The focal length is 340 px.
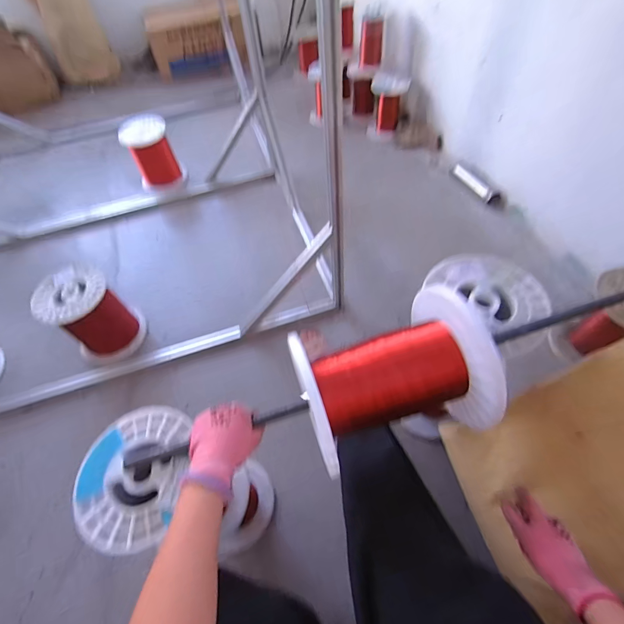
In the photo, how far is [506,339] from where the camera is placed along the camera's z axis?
53.3cm

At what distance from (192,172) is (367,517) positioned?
2681 millimetres

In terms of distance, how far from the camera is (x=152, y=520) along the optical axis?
43.2 centimetres

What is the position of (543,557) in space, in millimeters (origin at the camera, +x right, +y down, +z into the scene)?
(291, 308, 432)

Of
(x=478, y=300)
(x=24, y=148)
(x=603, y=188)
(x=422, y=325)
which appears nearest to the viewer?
(x=422, y=325)

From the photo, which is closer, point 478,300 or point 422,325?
point 422,325

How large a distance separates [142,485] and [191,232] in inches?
43.33

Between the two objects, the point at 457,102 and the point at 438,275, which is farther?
the point at 457,102

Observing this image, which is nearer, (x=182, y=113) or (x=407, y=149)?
(x=407, y=149)

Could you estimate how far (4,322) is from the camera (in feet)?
4.246

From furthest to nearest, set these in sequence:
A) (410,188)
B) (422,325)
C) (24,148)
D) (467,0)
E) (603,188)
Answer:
1. (24,148)
2. (410,188)
3. (467,0)
4. (603,188)
5. (422,325)

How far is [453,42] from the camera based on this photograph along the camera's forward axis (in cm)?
133.1

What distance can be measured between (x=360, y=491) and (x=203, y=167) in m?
2.653

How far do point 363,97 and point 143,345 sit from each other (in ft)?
4.891

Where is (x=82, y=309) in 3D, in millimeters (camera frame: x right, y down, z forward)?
(-613, -6, 921)

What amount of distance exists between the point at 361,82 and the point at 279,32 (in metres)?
0.816

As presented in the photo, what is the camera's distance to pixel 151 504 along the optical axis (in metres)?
0.443

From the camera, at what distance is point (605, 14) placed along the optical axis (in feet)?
2.822

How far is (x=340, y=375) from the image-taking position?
45.1cm

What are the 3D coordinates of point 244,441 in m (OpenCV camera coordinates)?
(-0.087, 0.167, 0.445)

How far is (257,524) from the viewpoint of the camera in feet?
2.537

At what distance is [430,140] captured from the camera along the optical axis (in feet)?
5.067

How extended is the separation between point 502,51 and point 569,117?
330mm
